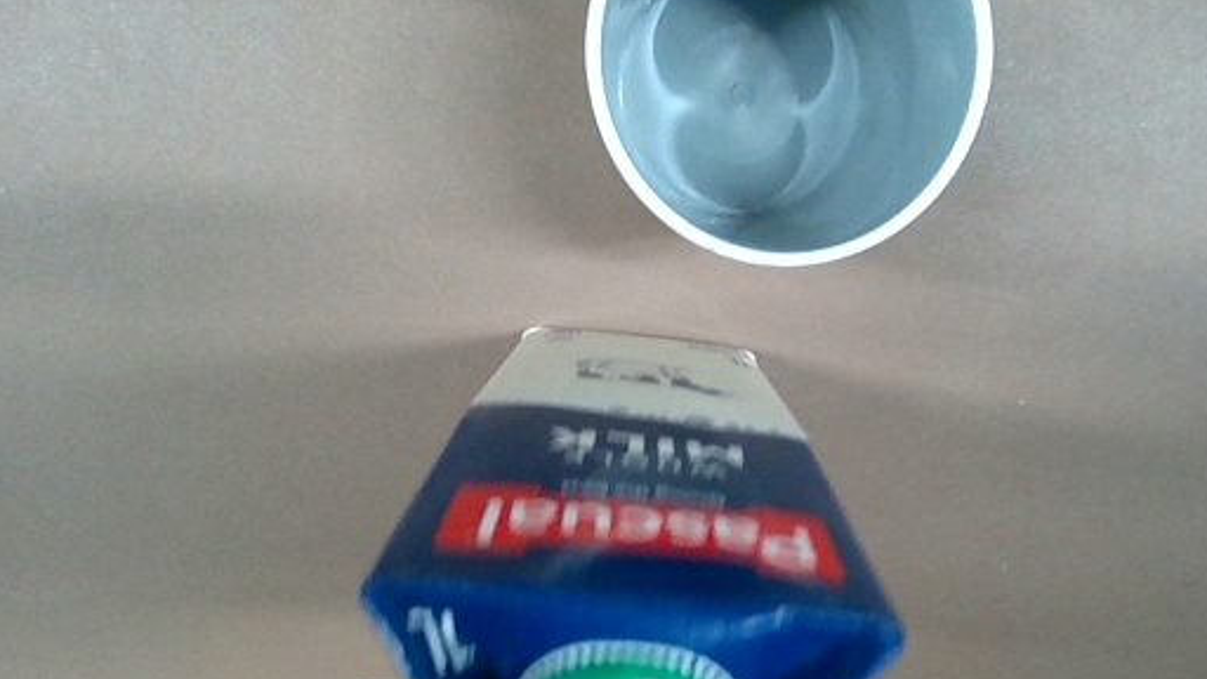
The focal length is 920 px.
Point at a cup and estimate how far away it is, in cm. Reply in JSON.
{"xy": [790, 22], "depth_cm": 26.9}
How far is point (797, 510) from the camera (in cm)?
15.7
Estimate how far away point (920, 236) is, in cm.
28.8
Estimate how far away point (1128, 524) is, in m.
0.315
